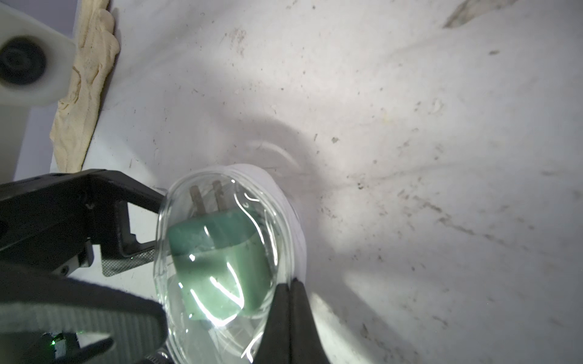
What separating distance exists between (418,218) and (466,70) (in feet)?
0.18

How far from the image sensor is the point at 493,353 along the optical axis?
7.1 cm

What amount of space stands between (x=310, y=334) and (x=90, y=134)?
1.184 ft

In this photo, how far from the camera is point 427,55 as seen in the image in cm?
8.4

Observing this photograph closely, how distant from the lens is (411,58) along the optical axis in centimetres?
8.7

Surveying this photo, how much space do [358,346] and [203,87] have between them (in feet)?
0.59

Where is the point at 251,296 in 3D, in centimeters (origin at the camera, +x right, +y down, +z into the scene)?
(-1.7, 5.2, 9.5)

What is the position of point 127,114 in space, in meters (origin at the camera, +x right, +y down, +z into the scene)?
(-0.176, -0.064, 0.224)

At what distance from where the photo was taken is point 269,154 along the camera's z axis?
0.12m

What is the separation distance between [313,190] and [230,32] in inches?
4.76

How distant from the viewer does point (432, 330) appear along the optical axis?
0.08 metres

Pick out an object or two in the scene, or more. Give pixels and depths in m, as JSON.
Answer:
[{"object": "mint-green charger", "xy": [221, 258], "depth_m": 0.095}]

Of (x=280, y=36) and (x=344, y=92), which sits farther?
(x=280, y=36)

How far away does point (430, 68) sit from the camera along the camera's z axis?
83mm

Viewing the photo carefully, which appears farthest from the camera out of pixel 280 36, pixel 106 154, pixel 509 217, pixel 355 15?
pixel 106 154

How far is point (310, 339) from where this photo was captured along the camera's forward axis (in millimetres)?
63

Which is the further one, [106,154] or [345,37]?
[106,154]

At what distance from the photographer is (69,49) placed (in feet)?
0.33
